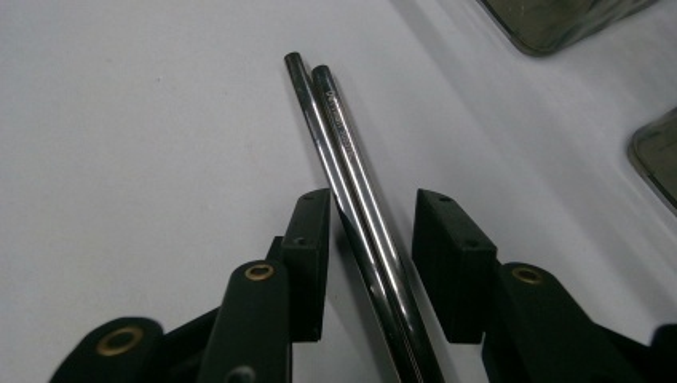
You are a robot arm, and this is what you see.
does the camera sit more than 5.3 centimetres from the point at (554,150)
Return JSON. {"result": true}
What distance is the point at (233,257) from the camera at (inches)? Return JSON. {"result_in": 4.2}
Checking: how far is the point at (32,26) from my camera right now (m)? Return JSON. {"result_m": 0.138}
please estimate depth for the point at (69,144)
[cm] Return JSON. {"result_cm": 12.1}
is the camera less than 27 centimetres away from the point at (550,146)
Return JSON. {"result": true}
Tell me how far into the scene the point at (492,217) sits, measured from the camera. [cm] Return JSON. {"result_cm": 11.0}
